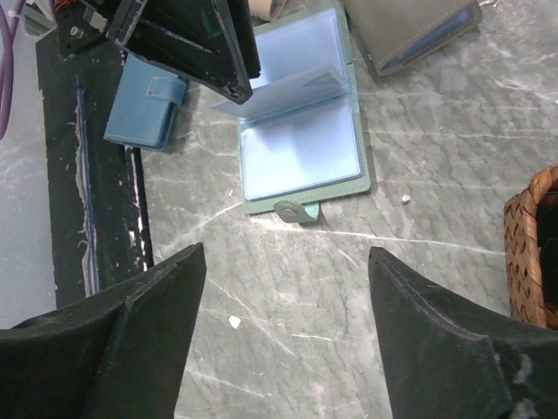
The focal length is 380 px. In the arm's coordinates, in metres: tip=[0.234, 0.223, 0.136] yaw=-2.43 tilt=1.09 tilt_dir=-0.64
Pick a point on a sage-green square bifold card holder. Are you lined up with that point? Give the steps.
Sage-green square bifold card holder: pixel (301, 137)
Going straight down, the gripper lands at: (362, 264)
Gap right in the picture ≈ -0.042 m
Gap up in the picture ≈ 0.095 m
Picture right, in the arm's axes = (cos(yaw), sin(yaw)) = (cos(-2.43), sin(-2.43)) = (-0.757, -0.653)
Picture up, in the arm's axes = (-sin(yaw), cos(yaw)) = (0.653, -0.757)
Move = gap right × picture right + gap up × picture up = -0.042 × (-0.757, -0.653) + 0.095 × (0.653, -0.757) = (0.094, -0.044) m
Target = tip + move = (0.234, 0.223) + (0.094, -0.044) = (0.328, 0.179) m
Distance to move = √(0.094² + (-0.044)²) = 0.104 m
Lined up (within 0.02 m)? 0.104 ≥ 0.02, so no
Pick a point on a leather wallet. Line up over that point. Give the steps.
Leather wallet: pixel (406, 28)
Going straight down, the gripper lands at: (362, 264)
Gap right in the picture ≈ 0.042 m
Gap up in the picture ≈ 0.157 m
Picture right, in the arm's axes = (cos(yaw), sin(yaw)) = (cos(-2.43), sin(-2.43)) = (-0.757, -0.653)
Picture up, in the arm's axes = (-sin(yaw), cos(yaw)) = (0.653, -0.757)
Move = gap right × picture right + gap up × picture up = 0.042 × (-0.757, -0.653) + 0.157 × (0.653, -0.757) = (0.071, -0.146) m
Target = tip + move = (0.234, 0.223) + (0.071, -0.146) = (0.305, 0.077) m
Distance to move = √(0.071² + (-0.146)²) = 0.162 m
Already lined up (within 0.02 m)? 0.162 ≥ 0.02, so no
